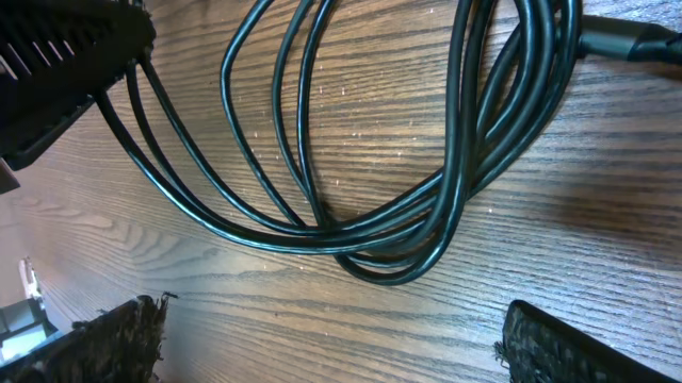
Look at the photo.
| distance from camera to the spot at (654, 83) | 10 centimeters |
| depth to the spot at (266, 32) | 17 centimeters |
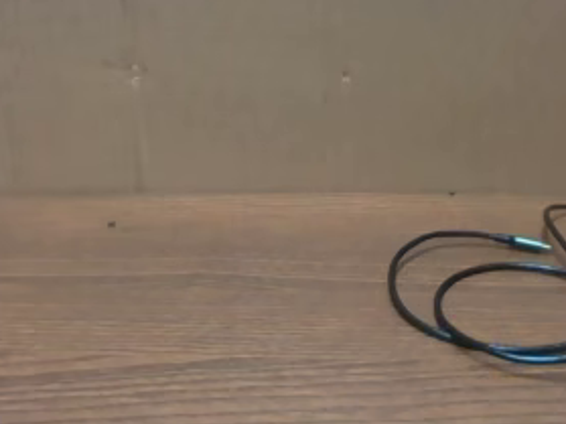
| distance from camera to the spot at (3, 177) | 65 centimeters |
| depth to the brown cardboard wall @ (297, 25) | 58 centimeters |
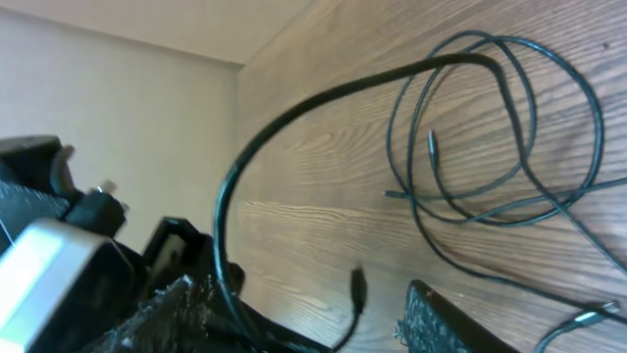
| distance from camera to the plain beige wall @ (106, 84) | 79 centimeters |
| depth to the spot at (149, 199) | 85 centimeters |
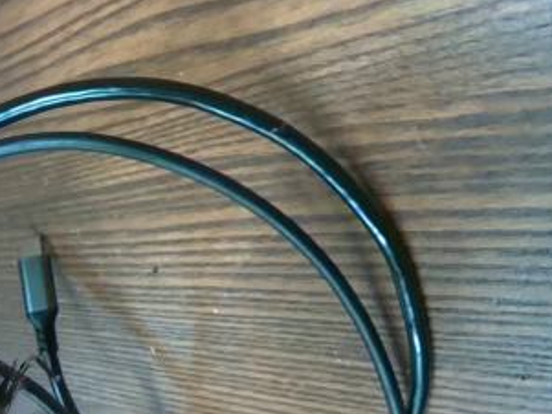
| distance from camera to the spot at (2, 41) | 20 centimeters |
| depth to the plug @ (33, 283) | 23 centimeters |
